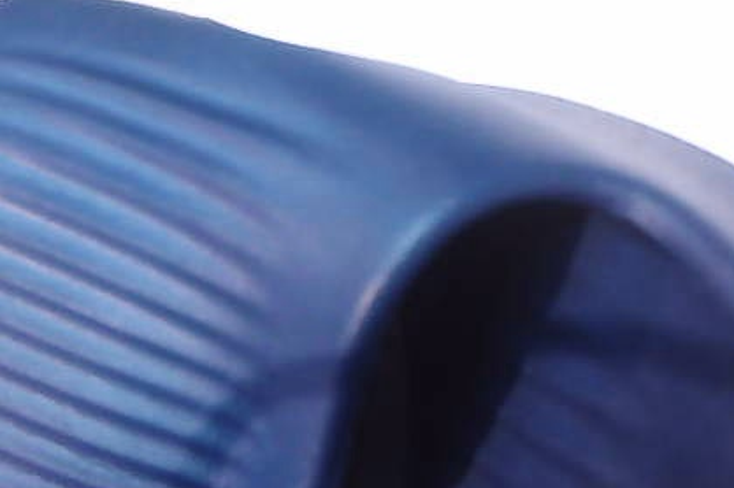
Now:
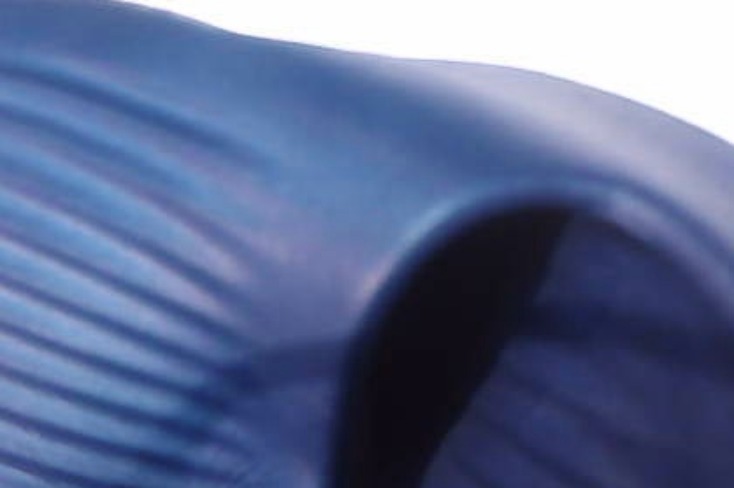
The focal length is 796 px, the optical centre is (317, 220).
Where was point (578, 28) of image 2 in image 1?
[528, 27]
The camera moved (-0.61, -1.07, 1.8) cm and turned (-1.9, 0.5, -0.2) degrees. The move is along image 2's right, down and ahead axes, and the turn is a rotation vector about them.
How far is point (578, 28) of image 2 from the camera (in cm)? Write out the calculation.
Match in image 1: (528, 27)
Lens distortion: small
With the camera's turn undone = (528, 27) rotated by (1.9, -0.5, 0.2) degrees = (523, 0)
Parallax in x = 523 - 578 = -55 px
Pixels from centre = 523 - 317 = 206 px
Depth = (focal length · move right - pixels from centre · move ahead) / parallax = (796 · (-0.61) - 206 · 1.8) / (-55) = (-485.56 - 370.8) / (-55) = -856.36 / (-55) = 15.6 cm
